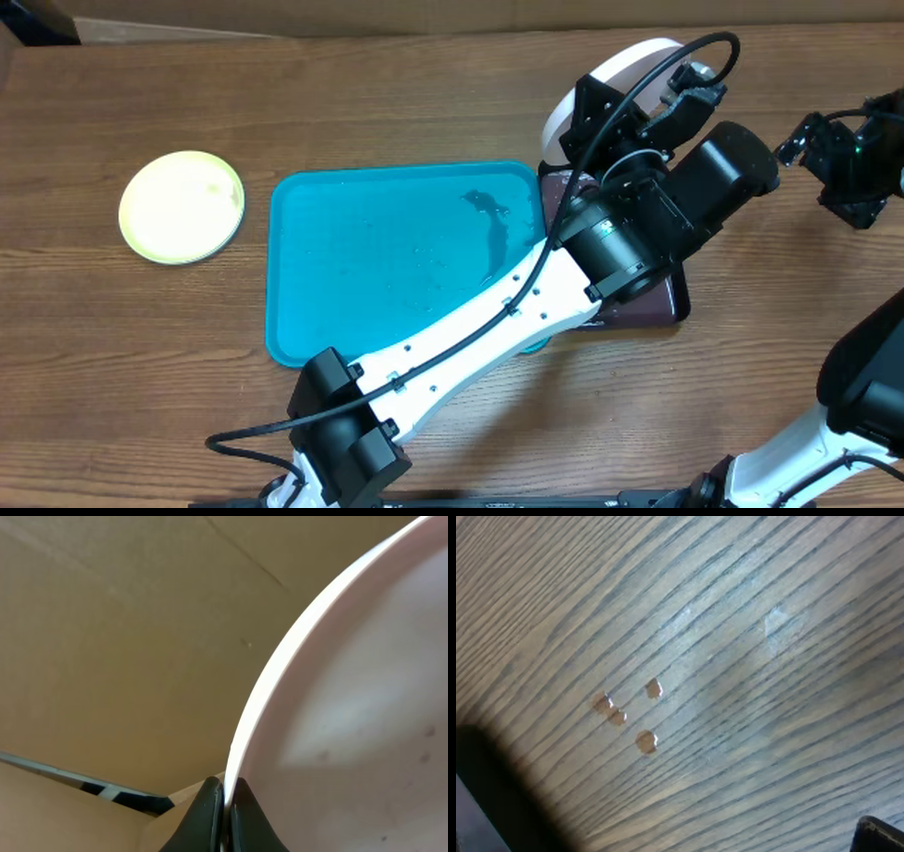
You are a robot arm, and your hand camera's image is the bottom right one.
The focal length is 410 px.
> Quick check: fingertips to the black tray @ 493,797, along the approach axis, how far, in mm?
About 124 mm.
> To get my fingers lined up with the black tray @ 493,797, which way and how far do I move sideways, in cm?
Left: 9.7 cm.
